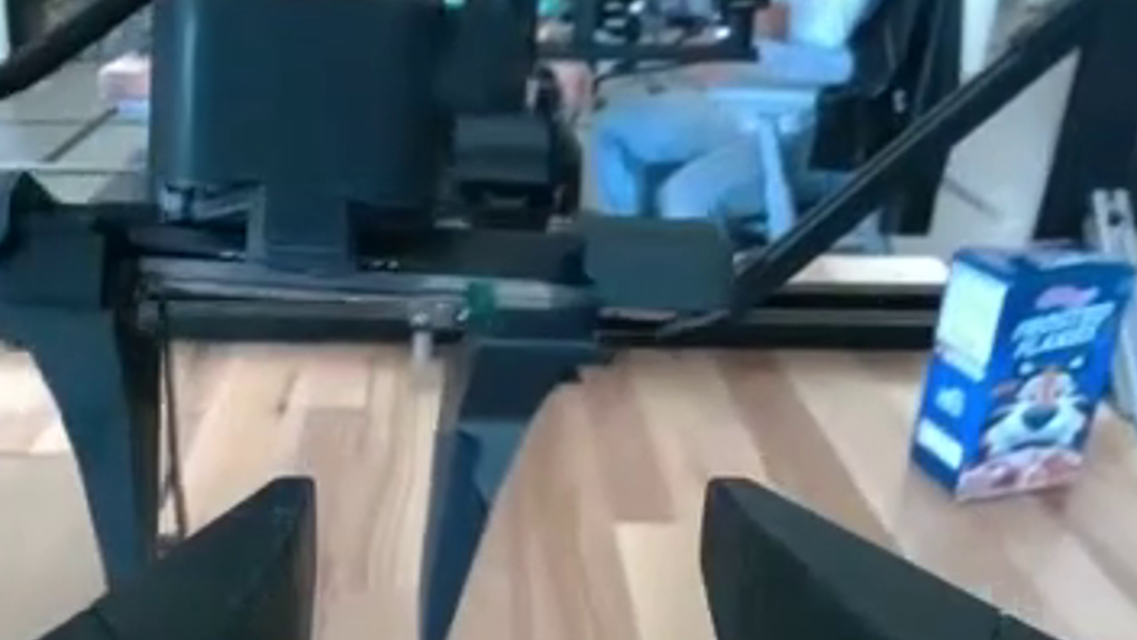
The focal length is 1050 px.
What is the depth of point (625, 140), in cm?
197.6
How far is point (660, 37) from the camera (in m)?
1.879
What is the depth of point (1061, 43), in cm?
61.1
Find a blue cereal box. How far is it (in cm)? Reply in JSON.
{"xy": [1038, 302], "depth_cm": 49.1}
